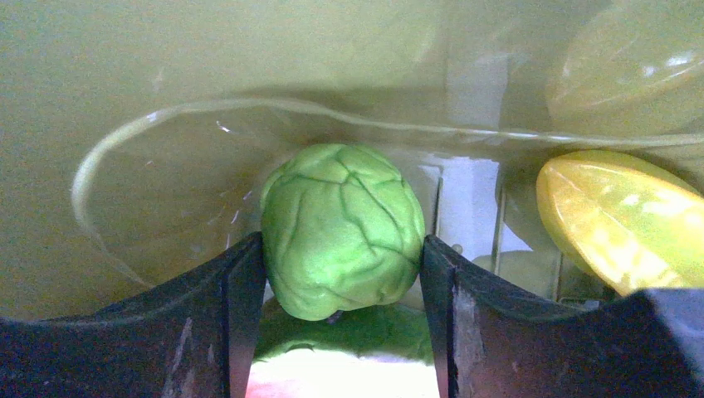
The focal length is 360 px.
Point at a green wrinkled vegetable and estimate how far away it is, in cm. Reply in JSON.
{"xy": [341, 224], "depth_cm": 11.7}
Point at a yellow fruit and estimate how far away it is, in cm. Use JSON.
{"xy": [619, 219], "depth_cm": 13.9}
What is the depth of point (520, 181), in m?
0.184
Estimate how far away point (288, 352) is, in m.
0.144
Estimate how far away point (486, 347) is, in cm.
7.1
